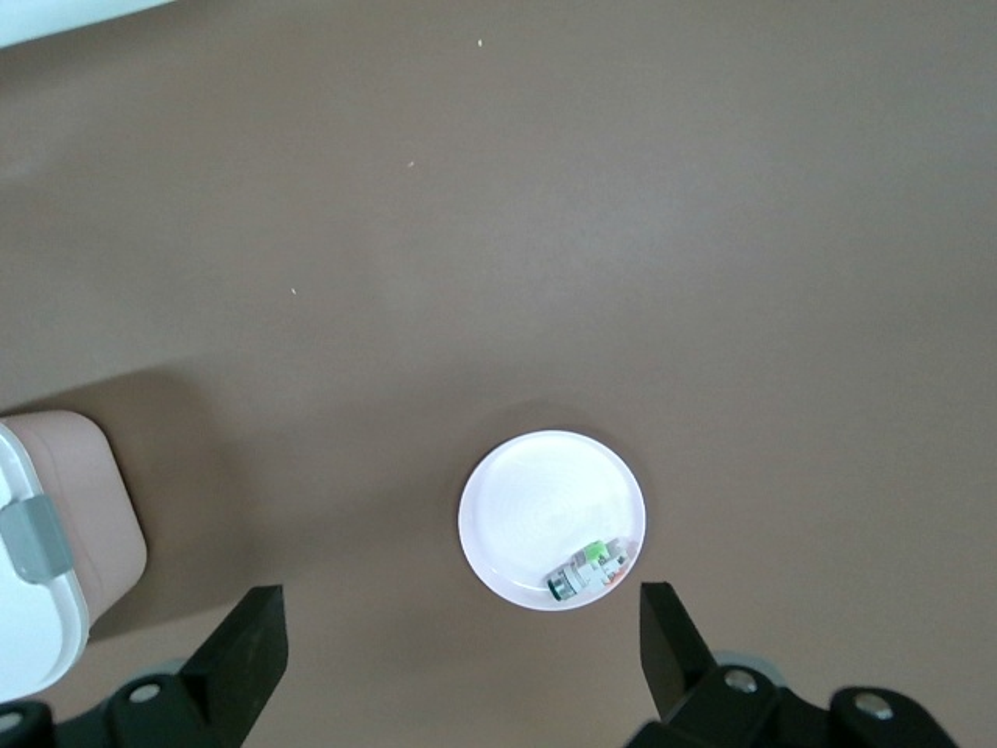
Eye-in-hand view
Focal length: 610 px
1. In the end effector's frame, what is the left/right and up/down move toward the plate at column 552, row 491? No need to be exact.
To center the plate at column 552, row 491 on the tool axis, the gripper moves 7 centimeters to the right and 11 centimeters down.
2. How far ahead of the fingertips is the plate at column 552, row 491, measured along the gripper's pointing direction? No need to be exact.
The gripper's remaining advance to be level with the plate is 43 centimeters.
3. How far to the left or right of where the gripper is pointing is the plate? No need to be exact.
The left/right gap between the gripper fingers and the plate measures 7 centimeters to the right.
